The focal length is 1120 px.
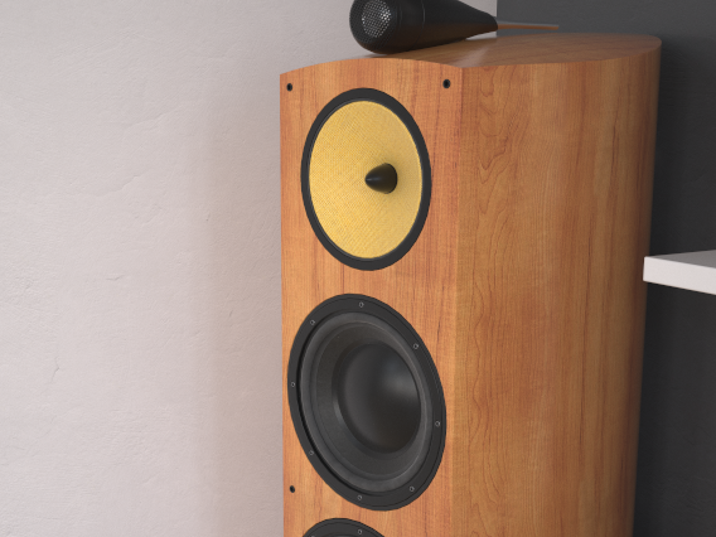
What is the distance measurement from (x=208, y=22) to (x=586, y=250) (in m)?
0.56

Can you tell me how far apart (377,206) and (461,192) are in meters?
0.13

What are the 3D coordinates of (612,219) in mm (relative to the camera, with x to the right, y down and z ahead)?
(249, -47, 1140)

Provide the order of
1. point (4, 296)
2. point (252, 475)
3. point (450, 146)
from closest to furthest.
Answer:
1. point (450, 146)
2. point (4, 296)
3. point (252, 475)

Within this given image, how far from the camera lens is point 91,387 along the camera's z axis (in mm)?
1363

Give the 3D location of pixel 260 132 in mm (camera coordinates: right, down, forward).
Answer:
(-125, -173, 1435)

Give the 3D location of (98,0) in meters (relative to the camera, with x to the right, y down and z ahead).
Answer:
(-0.30, -0.31, 1.31)

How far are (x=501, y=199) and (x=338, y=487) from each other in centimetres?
35

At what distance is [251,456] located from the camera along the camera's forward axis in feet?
4.89

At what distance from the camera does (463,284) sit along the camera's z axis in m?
1.02

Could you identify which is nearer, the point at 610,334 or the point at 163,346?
the point at 610,334

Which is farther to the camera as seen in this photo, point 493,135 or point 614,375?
point 614,375

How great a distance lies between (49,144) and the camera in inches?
51.1

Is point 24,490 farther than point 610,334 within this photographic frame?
Yes

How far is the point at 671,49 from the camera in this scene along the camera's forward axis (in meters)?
1.33

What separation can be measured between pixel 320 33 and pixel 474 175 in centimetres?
52

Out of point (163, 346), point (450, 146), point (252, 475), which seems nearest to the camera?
point (450, 146)

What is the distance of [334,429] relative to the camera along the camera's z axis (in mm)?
1175

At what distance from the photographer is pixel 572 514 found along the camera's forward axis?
1149mm

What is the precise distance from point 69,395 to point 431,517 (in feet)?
1.69

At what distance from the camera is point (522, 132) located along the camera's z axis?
1032mm

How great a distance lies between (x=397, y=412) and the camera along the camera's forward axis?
3.62 feet

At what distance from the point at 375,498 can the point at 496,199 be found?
0.32m
